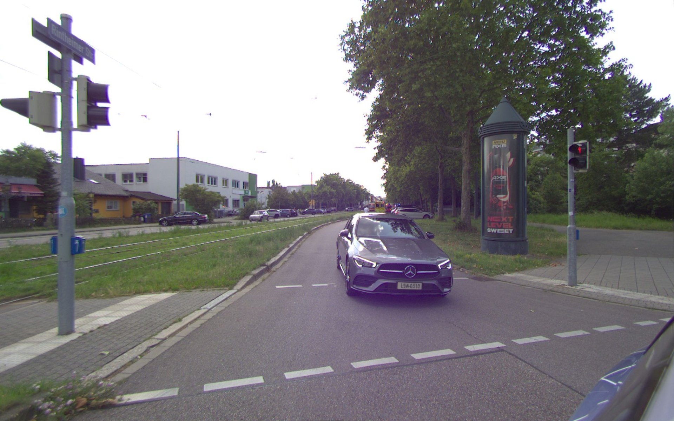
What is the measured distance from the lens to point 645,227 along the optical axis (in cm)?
2252

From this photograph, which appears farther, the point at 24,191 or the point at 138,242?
the point at 24,191

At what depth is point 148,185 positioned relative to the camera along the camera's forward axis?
181 feet

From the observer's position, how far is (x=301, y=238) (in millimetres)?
16215

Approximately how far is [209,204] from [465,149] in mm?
31237

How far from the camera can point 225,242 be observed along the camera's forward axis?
14.8 metres

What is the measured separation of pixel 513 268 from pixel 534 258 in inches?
70.8

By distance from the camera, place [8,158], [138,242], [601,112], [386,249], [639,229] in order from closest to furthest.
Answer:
[386,249]
[138,242]
[601,112]
[639,229]
[8,158]

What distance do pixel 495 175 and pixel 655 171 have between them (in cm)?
2421

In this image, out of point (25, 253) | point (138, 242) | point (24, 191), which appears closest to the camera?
point (25, 253)

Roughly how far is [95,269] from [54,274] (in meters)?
0.95

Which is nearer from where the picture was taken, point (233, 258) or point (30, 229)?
point (233, 258)

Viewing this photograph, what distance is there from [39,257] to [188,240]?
622cm

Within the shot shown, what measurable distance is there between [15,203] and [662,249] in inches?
1688

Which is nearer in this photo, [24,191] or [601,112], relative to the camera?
[601,112]

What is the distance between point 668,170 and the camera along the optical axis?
26.5 meters

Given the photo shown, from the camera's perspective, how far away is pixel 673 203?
85.4 feet

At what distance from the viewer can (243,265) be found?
8095 millimetres

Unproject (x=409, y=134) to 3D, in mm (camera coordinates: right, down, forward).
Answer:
(4965, -4439, 22400)

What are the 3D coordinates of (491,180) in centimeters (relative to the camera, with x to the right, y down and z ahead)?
(561, -87, 1226)

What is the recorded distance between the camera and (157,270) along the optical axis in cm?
801

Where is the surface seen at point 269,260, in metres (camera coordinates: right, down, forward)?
(-1.66, 1.38, 9.25)

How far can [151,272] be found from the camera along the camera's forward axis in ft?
25.2
